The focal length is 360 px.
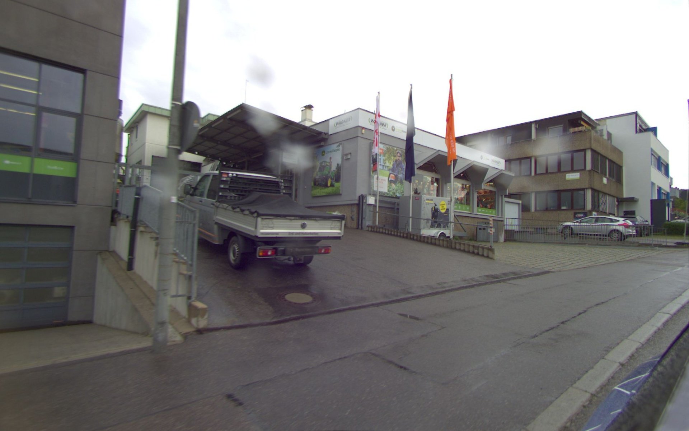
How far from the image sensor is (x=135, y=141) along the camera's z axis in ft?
116

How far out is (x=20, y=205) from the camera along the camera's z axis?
8782mm

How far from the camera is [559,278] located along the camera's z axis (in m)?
8.59

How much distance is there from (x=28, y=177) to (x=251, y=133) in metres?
12.4

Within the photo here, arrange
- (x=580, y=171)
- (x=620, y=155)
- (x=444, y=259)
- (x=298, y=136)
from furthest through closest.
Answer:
1. (x=620, y=155)
2. (x=580, y=171)
3. (x=298, y=136)
4. (x=444, y=259)

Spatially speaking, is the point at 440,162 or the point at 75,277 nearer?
the point at 75,277

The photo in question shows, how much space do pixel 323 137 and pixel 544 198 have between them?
23.6 meters

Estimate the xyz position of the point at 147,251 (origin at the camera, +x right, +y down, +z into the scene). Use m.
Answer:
(-3.75, 0.75, 6.95)

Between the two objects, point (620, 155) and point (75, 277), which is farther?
point (620, 155)

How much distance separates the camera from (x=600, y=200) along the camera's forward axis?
1212 inches

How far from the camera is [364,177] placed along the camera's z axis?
17.4 m

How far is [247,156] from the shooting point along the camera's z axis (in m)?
23.3

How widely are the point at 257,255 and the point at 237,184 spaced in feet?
7.70

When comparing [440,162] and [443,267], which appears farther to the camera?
[440,162]

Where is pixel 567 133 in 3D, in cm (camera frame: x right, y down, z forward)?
(1974, -649, 3087)

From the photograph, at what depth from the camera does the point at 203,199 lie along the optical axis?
8796mm

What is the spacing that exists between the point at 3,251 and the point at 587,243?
938 inches

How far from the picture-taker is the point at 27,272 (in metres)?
8.96

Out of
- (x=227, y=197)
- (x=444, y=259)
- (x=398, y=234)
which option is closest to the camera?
(x=227, y=197)

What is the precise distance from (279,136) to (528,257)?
45.8 ft

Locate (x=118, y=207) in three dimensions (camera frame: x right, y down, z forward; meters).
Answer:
(-6.60, -0.10, 10.60)

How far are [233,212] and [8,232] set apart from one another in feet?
20.2

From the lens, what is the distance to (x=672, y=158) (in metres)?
40.7
